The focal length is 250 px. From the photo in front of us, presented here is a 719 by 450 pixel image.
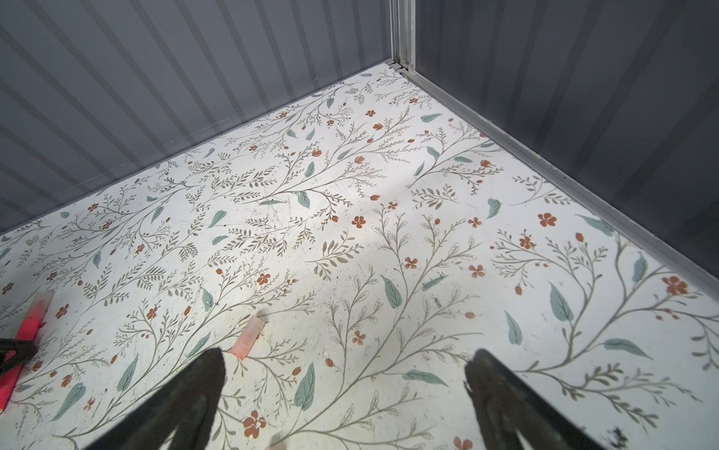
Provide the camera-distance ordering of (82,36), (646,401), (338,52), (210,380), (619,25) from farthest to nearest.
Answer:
1. (338,52)
2. (82,36)
3. (619,25)
4. (646,401)
5. (210,380)

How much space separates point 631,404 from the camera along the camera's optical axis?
6.77 inches

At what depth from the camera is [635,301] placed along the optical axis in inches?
8.00

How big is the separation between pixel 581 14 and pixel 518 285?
0.259 metres

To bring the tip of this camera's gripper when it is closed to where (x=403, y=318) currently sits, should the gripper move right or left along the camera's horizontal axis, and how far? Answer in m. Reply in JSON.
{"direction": "right", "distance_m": 0.054}

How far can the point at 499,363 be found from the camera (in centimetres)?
8.3

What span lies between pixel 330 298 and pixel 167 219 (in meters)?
0.294

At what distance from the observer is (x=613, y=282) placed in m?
0.214

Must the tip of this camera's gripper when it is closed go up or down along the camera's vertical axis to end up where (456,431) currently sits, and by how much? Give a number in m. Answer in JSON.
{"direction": "down", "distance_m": 0.094}

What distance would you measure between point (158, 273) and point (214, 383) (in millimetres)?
313

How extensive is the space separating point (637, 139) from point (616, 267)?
0.422ft

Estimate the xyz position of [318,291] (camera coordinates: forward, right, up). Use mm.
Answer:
(267, -30, -71)

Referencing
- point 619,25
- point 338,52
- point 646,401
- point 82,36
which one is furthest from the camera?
point 338,52

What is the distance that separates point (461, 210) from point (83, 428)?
429mm

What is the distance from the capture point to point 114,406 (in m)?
0.244

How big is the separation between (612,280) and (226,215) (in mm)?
428

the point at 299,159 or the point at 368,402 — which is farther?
the point at 299,159

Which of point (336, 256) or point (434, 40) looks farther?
point (434, 40)

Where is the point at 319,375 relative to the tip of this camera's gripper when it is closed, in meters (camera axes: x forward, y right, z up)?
(0.128, -0.023, -0.078)

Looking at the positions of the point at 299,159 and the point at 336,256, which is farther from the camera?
the point at 299,159

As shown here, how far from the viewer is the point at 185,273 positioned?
318mm

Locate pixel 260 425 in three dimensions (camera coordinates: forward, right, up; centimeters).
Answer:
(21.0, -7.1, -16.1)

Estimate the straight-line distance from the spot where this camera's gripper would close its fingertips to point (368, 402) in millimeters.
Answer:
142

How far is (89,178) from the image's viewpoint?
1.626ft

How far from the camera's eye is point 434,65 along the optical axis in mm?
496

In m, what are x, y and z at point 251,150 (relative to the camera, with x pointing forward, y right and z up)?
(0.441, -0.166, 0.113)

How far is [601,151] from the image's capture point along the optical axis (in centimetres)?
28.4
